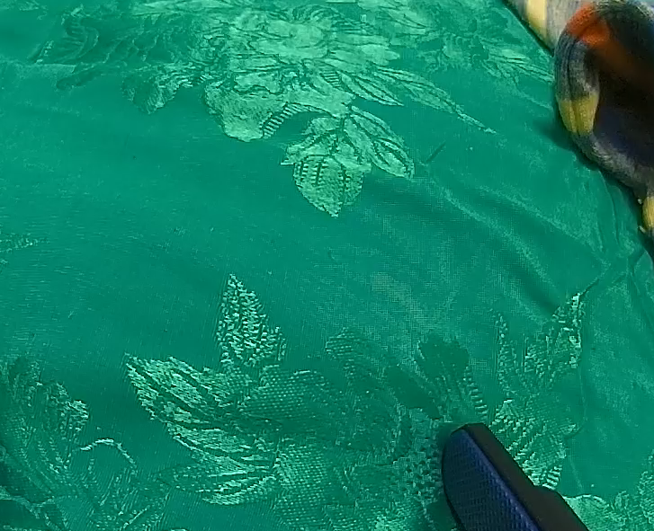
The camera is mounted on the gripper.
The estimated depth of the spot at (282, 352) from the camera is 0.10m.
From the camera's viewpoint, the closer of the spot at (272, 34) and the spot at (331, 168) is the spot at (331, 168).
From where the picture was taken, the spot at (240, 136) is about 0.14m away.
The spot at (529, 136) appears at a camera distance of 0.17m.
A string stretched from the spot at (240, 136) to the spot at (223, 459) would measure 0.09m.
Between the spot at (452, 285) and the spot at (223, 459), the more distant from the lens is the spot at (452, 285).
